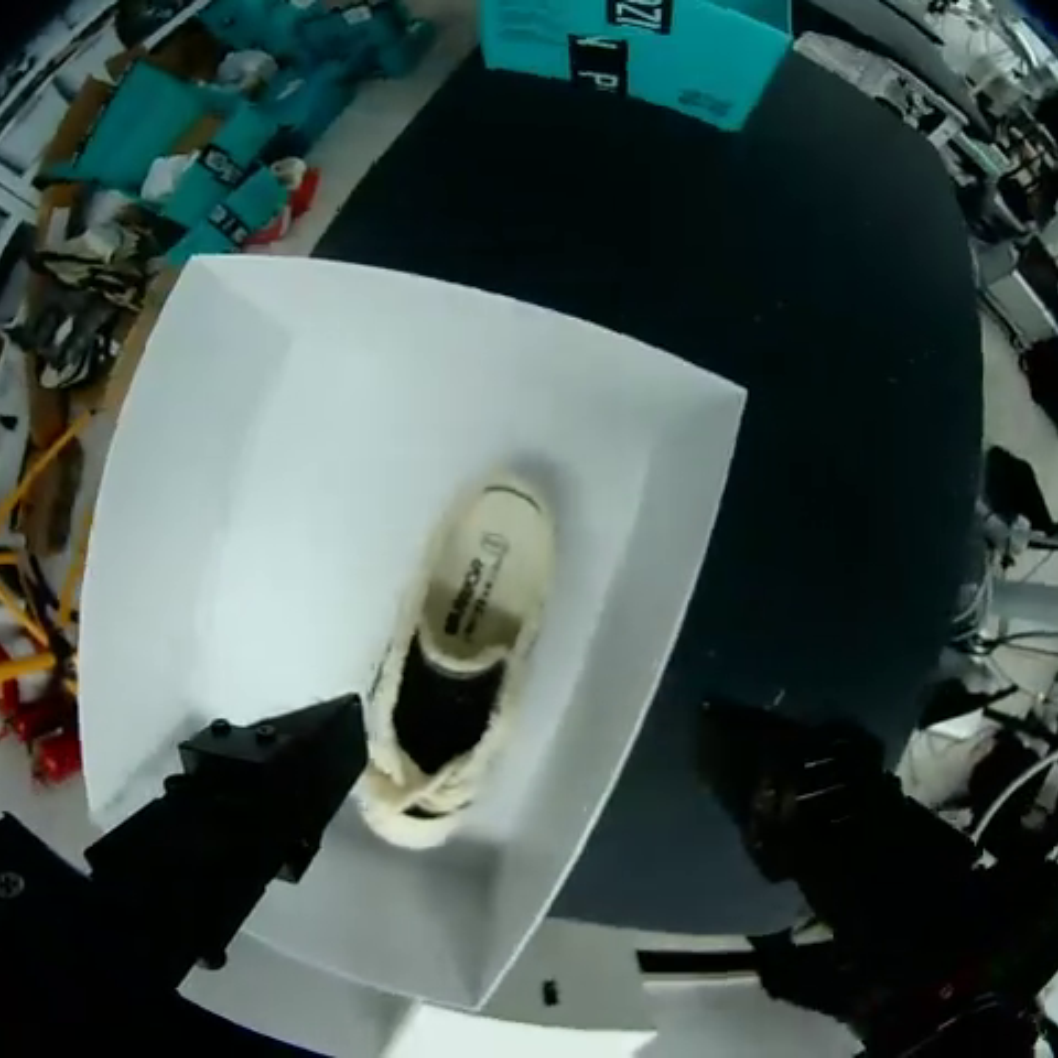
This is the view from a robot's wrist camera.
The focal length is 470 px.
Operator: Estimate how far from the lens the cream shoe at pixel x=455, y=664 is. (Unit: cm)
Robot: About 23.8 centimetres from the camera.
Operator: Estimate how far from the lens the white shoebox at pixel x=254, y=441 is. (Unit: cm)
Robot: About 30.8 centimetres from the camera.
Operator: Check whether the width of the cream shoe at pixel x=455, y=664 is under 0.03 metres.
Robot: No
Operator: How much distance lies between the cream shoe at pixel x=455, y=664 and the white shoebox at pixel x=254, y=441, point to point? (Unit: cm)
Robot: Around 23.4 centimetres, point to point.
